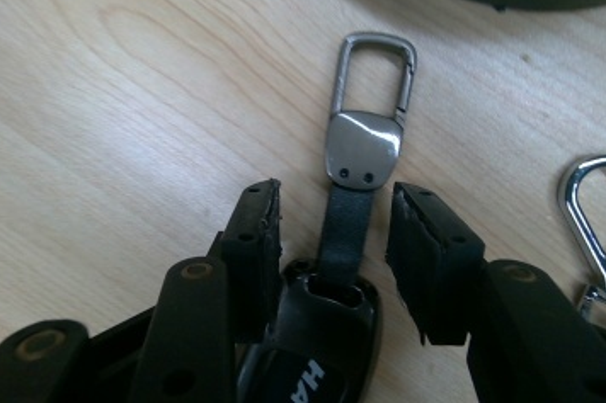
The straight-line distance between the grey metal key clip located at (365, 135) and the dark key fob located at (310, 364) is 2 in.
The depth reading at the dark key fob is 3 in.
